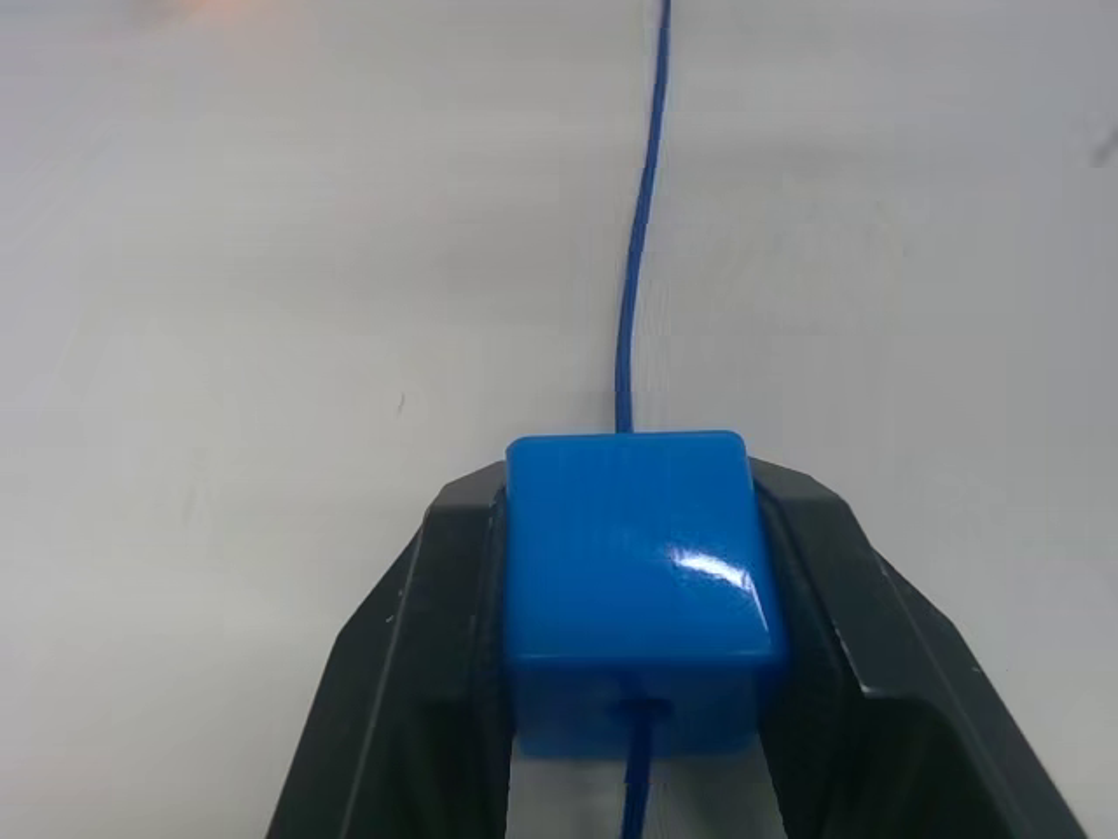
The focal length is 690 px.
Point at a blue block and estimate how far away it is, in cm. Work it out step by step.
Pixel: (641, 595)
Opposite edges: (638, 433), (647, 701)
Span in the image = sqrt((647 - 638)^2 + (701 - 433)^2) = 268 px
True span ≈ 2.9 cm
Depth = focal length * true span / span in the image = 690 * 2.9 / 268 = 7.5 cm
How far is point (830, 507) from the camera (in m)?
0.075
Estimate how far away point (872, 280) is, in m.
0.140
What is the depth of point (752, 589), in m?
0.069
